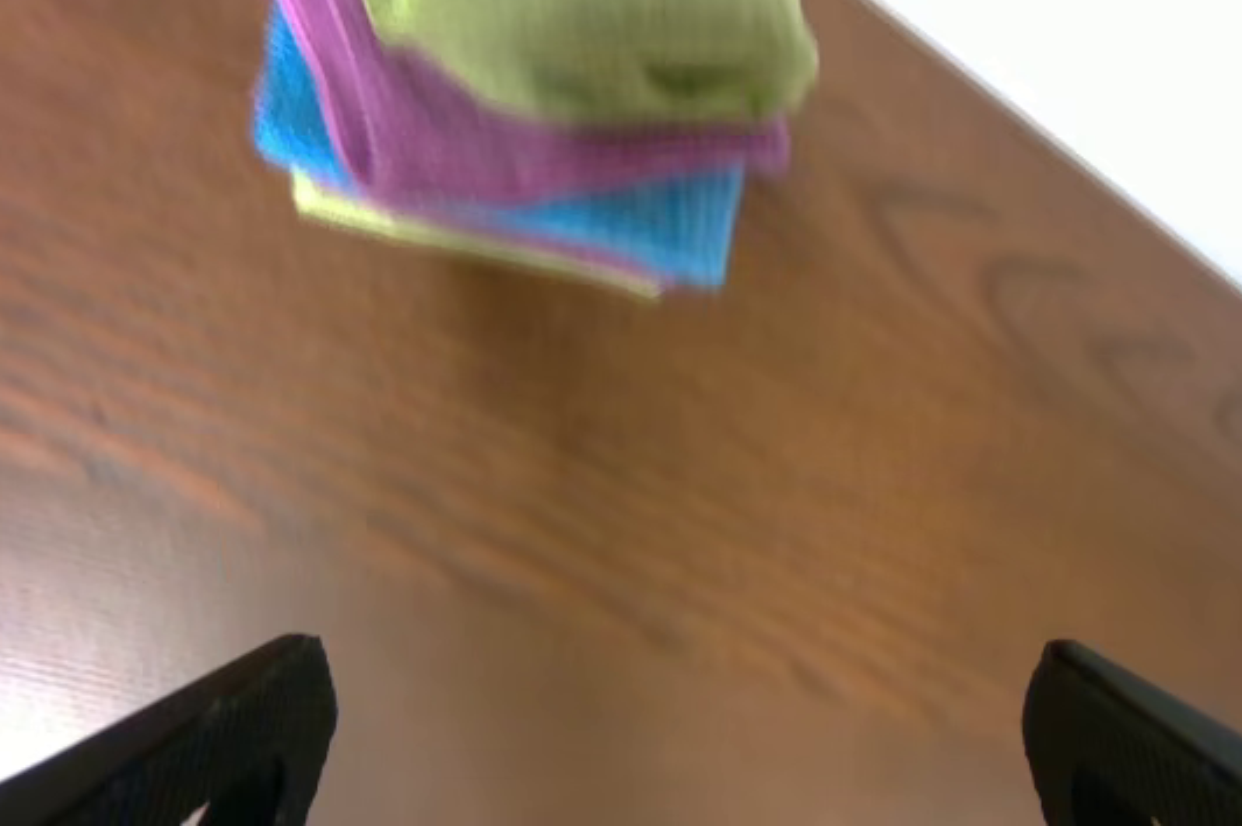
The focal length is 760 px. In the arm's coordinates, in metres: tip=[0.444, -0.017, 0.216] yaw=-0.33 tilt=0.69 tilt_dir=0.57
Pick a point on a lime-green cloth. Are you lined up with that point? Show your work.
Lime-green cloth: at (575, 54)
Going straight down, the gripper lands at: (407, 523)
Error right in the picture ≈ 0.021 m
Error up in the picture ≈ 0.133 m
Picture right, in the arm's axes = (cos(yaw), sin(yaw)) = (cos(-0.33), sin(-0.33)) = (0.946, -0.324)
Picture up, in the arm's axes = (-sin(yaw), cos(yaw)) = (0.324, 0.946)
Move = error right × picture right + error up × picture up = 0.021 × (0.946, -0.324) + 0.133 × (0.324, 0.946) = (0.063, 0.119) m
New position = tip + move = (0.444, -0.017) + (0.063, 0.119) = (0.507, 0.102) m
Length of the move = √(0.063² + 0.119²) = 0.135 m
Lined up (within 0.02 m)? 0.135 ≥ 0.02, so no
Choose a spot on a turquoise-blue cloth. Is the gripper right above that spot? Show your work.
Turquoise-blue cloth: at (657, 227)
Going straight down, the gripper lands at: (407, 523)
Error right in the picture ≈ 0.068 m
Error up in the picture ≈ 0.106 m
Picture right, in the arm's axes = (cos(yaw), sin(yaw)) = (cos(-0.33), sin(-0.33)) = (0.946, -0.324)
Picture up, in the arm's axes = (-sin(yaw), cos(yaw)) = (0.324, 0.946)
Move = error right × picture right + error up × picture up = 0.068 × (0.946, -0.324) + 0.106 × (0.324, 0.946) = (0.099, 0.078) m
New position = tip + move = (0.444, -0.017) + (0.099, 0.078) = (0.543, 0.061) m
Length of the move = √(0.099² + 0.078²) = 0.126 m
Lined up (within 0.02 m)? 0.126 ≥ 0.02, so no
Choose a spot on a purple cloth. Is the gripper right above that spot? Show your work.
Purple cloth: at (428, 148)
Going straight down, the gripper lands at: (407, 523)
Error right in the picture ≈ -0.013 m (measured in the arm's xy plane; from this camera angle, the point appears right of the landing spot)
Error up in the picture ≈ 0.109 m
Picture right, in the arm's axes = (cos(yaw), sin(yaw)) = (cos(-0.33), sin(-0.33)) = (0.946, -0.324)
Picture up, in the arm's axes = (-sin(yaw), cos(yaw)) = (0.324, 0.946)
Move = error right × picture right + error up × picture up = -0.013 × (0.946, -0.324) + 0.109 × (0.324, 0.946) = (0.023, 0.107) m
New position = tip + move = (0.444, -0.017) + (0.023, 0.107) = (0.467, 0.090) m
Length of the move = √(0.023² + 0.107²) = 0.109 m
Lined up (within 0.02 m)? 0.109 ≥ 0.02, so no
